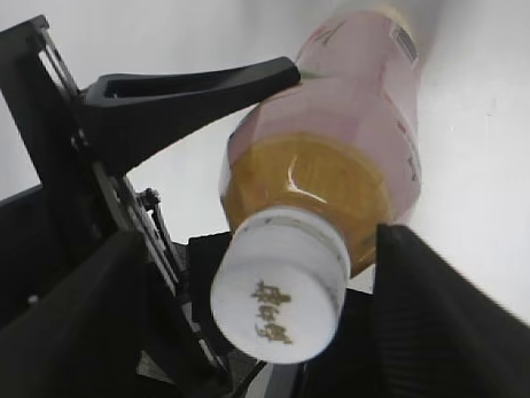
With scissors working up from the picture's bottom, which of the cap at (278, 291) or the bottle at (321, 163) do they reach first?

the cap

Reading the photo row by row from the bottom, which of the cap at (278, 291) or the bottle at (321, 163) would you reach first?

the cap

